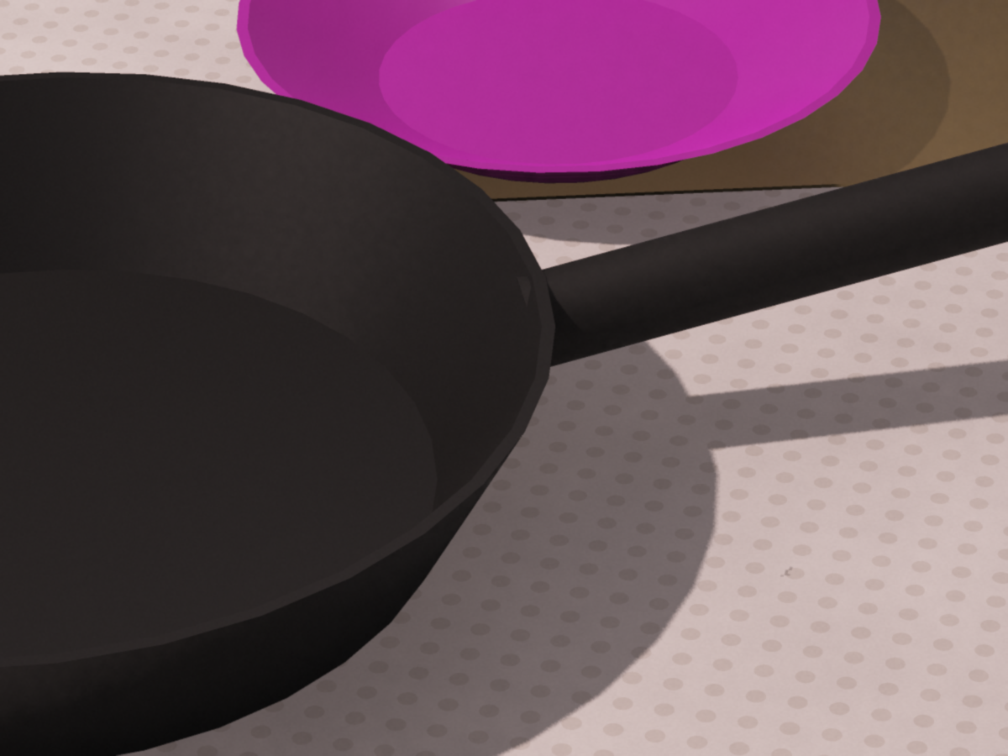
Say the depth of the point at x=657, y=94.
Maybe 38.6 inches.
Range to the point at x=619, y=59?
Depth: 39.3 inches.
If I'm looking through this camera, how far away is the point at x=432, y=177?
The point at x=432, y=177 sits about 34.3 inches away.
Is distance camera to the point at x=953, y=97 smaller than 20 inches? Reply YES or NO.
NO
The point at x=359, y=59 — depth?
Roughly 39.1 inches.
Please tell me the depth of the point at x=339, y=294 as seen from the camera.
34.9 inches from the camera.
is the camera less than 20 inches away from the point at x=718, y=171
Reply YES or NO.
NO
